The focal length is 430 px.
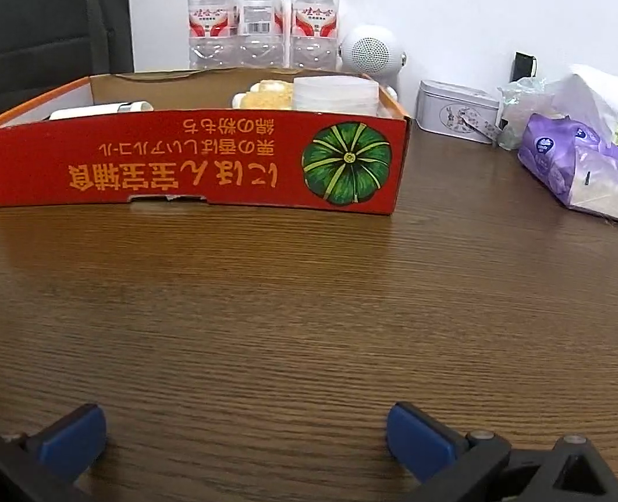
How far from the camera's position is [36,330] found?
17.7 cm

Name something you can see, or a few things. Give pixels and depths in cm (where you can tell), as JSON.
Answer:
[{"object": "red cardboard box", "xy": [189, 167], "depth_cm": 28.0}, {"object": "white tube", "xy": [102, 110]}, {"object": "clear lidded tub", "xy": [335, 92]}]

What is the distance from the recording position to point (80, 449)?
9.7 cm

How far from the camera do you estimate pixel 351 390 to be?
0.168m

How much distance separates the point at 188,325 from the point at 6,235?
17.6cm

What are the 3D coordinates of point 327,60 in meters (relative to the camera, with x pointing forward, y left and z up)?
(0.528, -0.030, 0.249)

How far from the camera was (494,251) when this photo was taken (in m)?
0.278

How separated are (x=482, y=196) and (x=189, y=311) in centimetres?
27.7

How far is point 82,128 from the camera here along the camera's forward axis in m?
0.259

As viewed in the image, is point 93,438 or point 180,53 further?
point 180,53

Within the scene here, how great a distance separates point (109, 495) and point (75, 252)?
16.7 cm

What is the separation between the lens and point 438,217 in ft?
1.030

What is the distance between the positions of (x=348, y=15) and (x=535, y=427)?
0.552 m

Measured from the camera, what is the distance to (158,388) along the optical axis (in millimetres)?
158

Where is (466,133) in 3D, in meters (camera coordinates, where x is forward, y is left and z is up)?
(0.535, -0.211, 0.158)

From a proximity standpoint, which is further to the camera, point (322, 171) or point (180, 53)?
point (180, 53)

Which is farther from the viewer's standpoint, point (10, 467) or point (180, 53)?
point (180, 53)

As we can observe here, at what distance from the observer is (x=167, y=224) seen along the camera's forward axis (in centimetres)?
27.3
